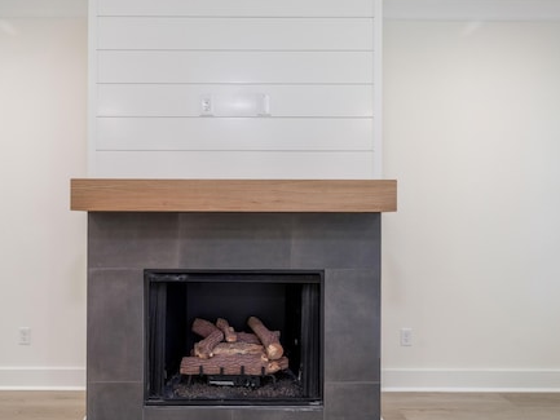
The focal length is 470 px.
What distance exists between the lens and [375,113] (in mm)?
2265

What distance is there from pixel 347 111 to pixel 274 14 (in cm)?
58

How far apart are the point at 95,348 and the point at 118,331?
0.13 metres

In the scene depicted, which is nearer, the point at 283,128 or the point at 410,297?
the point at 283,128

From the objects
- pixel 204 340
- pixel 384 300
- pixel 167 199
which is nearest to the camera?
pixel 167 199

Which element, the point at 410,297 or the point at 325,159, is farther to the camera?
the point at 410,297

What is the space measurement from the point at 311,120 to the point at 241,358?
1.23 m

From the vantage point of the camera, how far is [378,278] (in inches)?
87.4

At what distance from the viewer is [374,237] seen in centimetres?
224

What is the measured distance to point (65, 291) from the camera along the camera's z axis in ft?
9.20

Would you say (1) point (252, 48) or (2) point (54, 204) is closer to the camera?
(1) point (252, 48)

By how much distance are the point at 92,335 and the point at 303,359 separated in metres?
1.02

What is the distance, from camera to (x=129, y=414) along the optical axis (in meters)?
2.09

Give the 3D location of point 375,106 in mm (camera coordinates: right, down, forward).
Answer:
(448, -490, 2268)

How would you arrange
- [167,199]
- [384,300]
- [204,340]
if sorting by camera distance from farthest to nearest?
[384,300]
[204,340]
[167,199]

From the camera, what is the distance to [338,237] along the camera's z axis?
222 cm

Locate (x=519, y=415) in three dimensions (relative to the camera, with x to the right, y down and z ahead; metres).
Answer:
(1.28, 1.11, 2.61)

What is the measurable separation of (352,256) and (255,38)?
114 cm

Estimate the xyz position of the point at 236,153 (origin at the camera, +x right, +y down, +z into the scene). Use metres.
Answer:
(-0.21, -0.27, 2.22)

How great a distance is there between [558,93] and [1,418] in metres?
3.77

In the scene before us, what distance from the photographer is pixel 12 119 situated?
2795 millimetres

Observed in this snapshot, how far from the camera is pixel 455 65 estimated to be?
304 cm

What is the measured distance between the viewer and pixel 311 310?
7.46 feet
